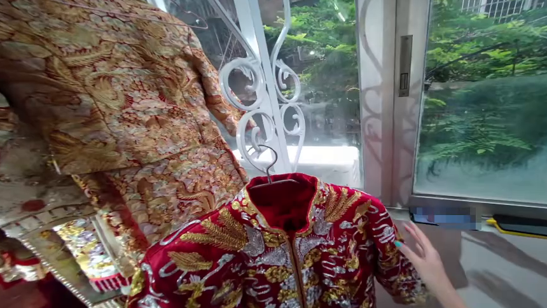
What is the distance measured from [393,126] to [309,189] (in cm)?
36.1

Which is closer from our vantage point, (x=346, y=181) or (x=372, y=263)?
(x=372, y=263)

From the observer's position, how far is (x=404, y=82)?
464 mm

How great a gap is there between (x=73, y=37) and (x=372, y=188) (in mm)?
850

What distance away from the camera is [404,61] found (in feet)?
1.439

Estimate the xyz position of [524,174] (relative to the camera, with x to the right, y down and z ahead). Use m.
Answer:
(0.695, 0.079, 0.473)

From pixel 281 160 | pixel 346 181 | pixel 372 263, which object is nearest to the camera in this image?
pixel 281 160

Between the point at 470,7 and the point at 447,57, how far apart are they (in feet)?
12.896

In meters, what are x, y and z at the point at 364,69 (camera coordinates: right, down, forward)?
(0.241, -0.298, 0.490)

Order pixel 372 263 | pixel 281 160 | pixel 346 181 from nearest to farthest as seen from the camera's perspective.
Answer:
pixel 281 160 → pixel 372 263 → pixel 346 181

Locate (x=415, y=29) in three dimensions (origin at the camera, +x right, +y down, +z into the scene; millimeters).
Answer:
(319, -375, 393)

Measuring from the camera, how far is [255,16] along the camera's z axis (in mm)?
289

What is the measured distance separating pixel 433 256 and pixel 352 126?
449mm

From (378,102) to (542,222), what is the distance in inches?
27.81

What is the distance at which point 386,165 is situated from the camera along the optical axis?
60.2 cm

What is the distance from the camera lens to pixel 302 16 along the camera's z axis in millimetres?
2439

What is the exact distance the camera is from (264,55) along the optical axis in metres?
0.318

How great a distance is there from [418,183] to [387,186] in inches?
3.89

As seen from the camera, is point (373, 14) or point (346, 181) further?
point (346, 181)

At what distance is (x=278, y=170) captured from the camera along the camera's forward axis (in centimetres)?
42.3

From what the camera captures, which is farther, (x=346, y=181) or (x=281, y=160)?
(x=346, y=181)

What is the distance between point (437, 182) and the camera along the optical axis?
58.6 centimetres

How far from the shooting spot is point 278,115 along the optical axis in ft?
1.226
